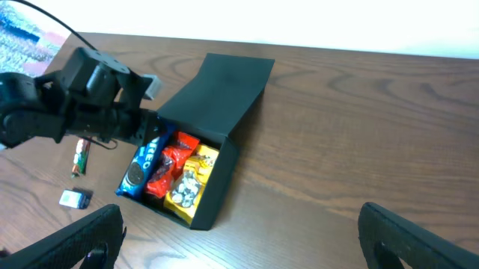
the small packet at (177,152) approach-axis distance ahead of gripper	38.1cm.
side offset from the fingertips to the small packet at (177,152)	13.1cm to the left.
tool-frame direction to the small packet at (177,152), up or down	Down.
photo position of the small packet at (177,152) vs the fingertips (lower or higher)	Higher.
